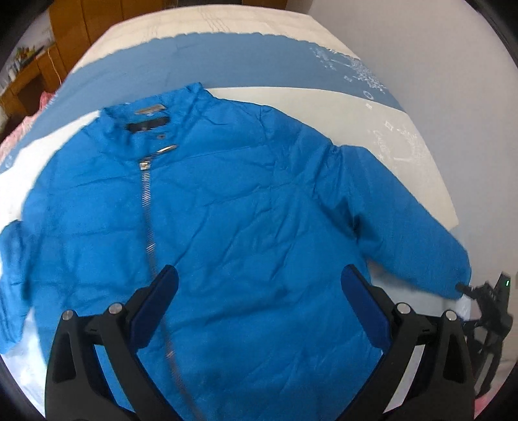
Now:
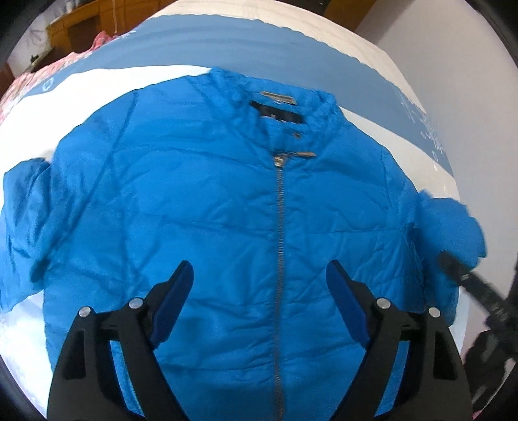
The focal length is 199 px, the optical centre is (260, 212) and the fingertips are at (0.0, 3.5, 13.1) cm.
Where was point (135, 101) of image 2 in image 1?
[56, 160]
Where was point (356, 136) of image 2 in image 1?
[226, 109]
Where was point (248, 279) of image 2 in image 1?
[128, 264]
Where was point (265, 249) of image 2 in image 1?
[135, 238]
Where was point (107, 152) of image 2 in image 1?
[46, 202]
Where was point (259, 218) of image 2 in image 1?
[129, 215]
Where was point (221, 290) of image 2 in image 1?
[113, 276]
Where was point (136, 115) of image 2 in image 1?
[58, 170]
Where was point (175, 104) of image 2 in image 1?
[77, 152]
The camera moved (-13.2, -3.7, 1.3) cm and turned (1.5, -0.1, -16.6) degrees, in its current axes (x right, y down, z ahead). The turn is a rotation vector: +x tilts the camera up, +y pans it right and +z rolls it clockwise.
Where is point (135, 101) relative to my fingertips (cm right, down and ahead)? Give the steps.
In image 1: (56, 160)
Lens distortion: too large to triangulate
Depth by eye ≈ 15.2 cm
Right of the camera ≈ -13.0 cm
Down from the camera ≈ -11.6 cm
From the fingertips = (right, down, depth) − fingertips = (-13.0, -11.6, 15.2) − (0.0, 3.5, 13.1) = (-13.0, -15.1, 2.1) cm
Between the fingers? no
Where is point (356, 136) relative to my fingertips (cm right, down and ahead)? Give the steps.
In image 1: (226, 109)
Lens distortion: too large to triangulate
Depth by eye ≈ 22.8 cm
Right of the camera ≈ 12.7 cm
Down from the camera ≈ -10.1 cm
From the fingertips = (right, down, depth) − fingertips = (12.7, -10.1, 22.8) − (0.0, 3.5, 13.1) = (12.7, -13.6, 9.7) cm
Between the fingers? no
